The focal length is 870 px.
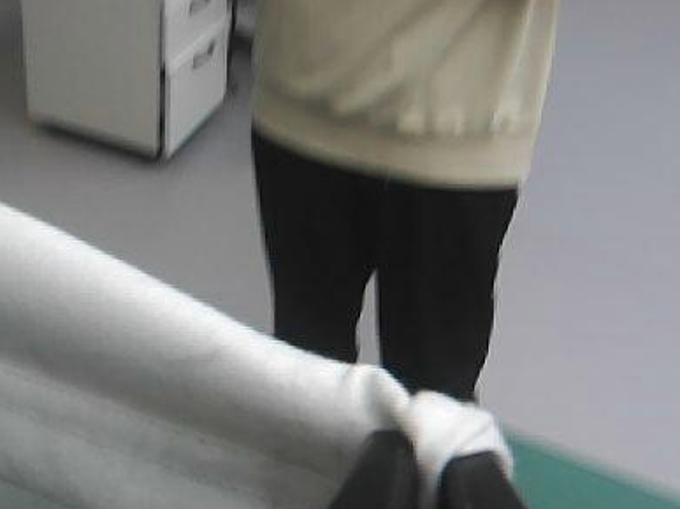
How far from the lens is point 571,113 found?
3.077 metres

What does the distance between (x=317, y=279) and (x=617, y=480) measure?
60.5 cm

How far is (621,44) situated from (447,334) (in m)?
2.843

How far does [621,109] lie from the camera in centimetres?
315.2

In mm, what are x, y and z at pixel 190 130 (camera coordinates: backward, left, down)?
(-2733, 456, -381)

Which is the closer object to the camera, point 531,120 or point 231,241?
point 531,120

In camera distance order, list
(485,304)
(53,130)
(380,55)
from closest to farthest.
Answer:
(380,55) < (485,304) < (53,130)

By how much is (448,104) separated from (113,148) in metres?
1.894

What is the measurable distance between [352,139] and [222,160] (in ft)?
5.699

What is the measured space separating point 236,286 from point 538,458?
62.57 inches

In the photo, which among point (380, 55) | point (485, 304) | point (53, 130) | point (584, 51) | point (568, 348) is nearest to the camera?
point (380, 55)

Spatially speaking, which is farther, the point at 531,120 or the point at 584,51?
the point at 584,51

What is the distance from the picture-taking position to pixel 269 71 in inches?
42.09

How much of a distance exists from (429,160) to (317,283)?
1.003 ft

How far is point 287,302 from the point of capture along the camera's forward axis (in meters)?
1.300

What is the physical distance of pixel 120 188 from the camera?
2.533m

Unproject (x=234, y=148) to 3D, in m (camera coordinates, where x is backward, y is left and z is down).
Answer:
(-2.798, 0.331, -0.337)

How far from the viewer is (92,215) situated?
7.935 feet

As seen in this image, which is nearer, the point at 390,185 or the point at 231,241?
the point at 390,185

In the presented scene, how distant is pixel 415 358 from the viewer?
4.009ft

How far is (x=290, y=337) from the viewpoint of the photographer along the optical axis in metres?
1.339

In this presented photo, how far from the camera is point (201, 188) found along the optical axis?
8.517ft

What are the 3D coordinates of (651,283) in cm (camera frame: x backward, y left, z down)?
(-234.0, -85.9, 8.0)
